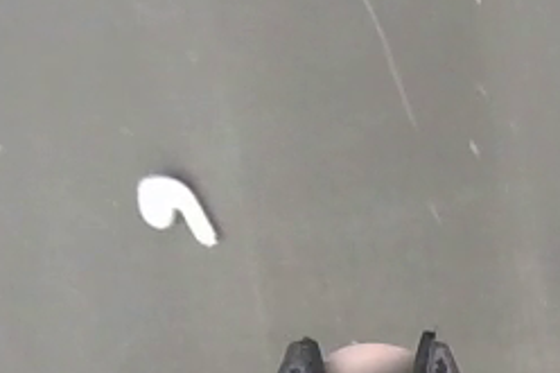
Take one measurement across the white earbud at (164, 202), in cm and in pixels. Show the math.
Actual size ≈ 2.9 cm
Endpoints: (137, 193), (211, 219)
Apparent size = √((211 - 137)² + (219 - 193)²) = 78 px
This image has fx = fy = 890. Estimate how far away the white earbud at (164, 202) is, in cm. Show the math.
Distance from the camera = focal length × actual size / apparent size = 890 × 2.9 / 78 = 33.1 cm
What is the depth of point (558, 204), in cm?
27.7
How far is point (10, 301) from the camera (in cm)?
35.2
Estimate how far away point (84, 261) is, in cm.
33.9
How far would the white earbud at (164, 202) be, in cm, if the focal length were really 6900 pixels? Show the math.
Distance from the camera = focal length × actual size / apparent size = 6900 × 2.9 / 78 = 256.5 cm
